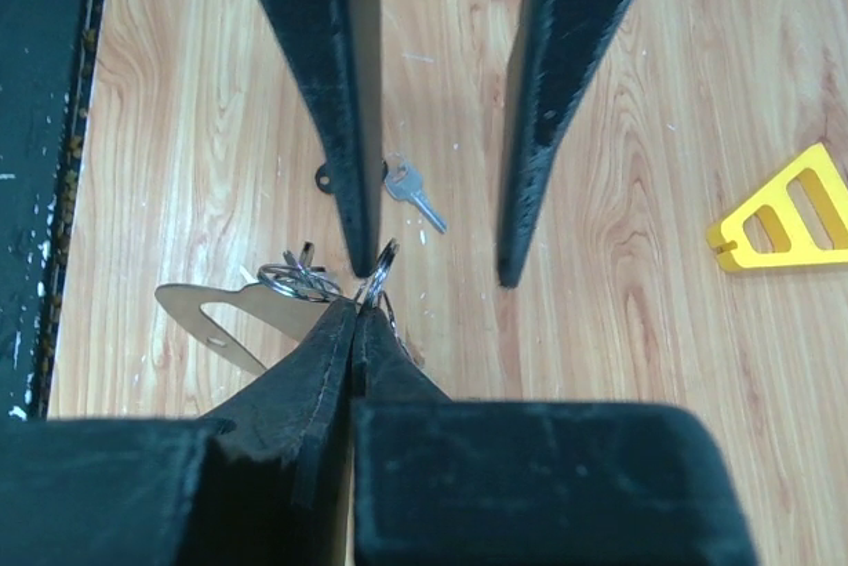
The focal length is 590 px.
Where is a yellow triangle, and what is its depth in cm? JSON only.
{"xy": [797, 251], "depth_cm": 42.0}
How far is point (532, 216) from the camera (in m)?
0.126
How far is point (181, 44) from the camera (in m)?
0.389
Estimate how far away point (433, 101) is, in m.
0.414
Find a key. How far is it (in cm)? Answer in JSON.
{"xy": [404, 180], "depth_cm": 39.1}
